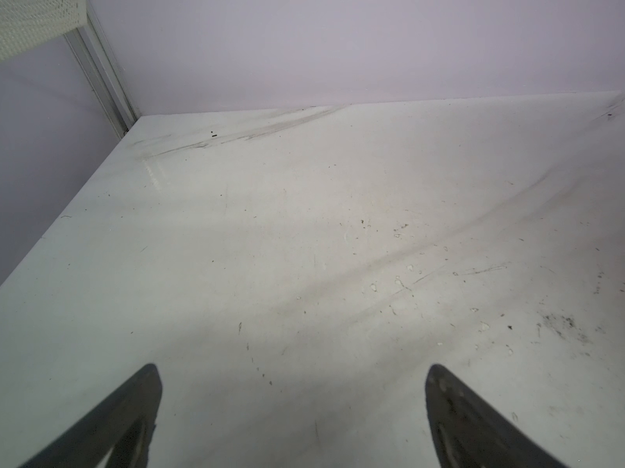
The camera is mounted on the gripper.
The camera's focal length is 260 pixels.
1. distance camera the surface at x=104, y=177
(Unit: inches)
I'd say 11.2in.
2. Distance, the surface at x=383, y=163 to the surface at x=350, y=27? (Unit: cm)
Best guess: 19.3cm.
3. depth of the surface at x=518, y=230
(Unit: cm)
22.5cm, roughly.
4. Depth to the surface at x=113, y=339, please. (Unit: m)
It's roughly 0.170m from the lens.
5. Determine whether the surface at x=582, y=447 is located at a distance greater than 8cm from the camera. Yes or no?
Yes
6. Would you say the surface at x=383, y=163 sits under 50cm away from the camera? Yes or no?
Yes
